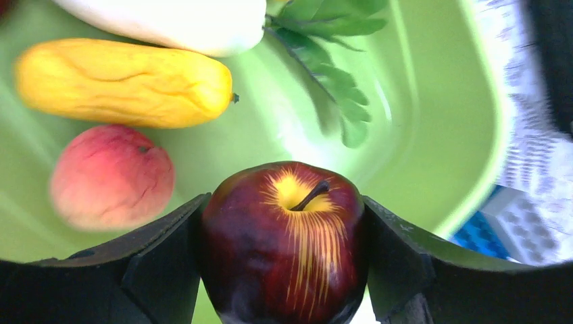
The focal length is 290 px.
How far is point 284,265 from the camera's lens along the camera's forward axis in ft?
0.293

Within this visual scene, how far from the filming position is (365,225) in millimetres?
114

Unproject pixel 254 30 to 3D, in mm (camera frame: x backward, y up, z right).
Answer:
(-170, 79, -20)

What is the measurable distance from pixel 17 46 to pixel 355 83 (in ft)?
0.698

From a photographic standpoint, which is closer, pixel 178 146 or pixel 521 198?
pixel 178 146

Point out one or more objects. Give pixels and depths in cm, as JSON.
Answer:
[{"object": "lime-green tray", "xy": [432, 135], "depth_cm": 20.2}, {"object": "peach", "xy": [111, 177], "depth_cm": 14.6}, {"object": "dark maroon apple", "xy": [284, 243], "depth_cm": 9.1}]

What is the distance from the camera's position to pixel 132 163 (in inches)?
6.07

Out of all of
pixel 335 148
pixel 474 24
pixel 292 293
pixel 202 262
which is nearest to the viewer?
pixel 292 293

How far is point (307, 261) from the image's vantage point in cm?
9.0

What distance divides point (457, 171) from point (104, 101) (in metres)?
0.211

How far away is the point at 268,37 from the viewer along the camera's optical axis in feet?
0.669

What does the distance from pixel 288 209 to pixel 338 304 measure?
3.6 centimetres

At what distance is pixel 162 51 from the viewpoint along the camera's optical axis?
0.155 meters

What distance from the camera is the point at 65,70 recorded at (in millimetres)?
148

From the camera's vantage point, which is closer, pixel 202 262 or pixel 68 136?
pixel 202 262

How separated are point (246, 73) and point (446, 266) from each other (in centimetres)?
17.8

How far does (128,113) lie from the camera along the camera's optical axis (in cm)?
16.1

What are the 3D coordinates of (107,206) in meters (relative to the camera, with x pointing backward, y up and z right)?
(-0.148, -0.021, -0.092)
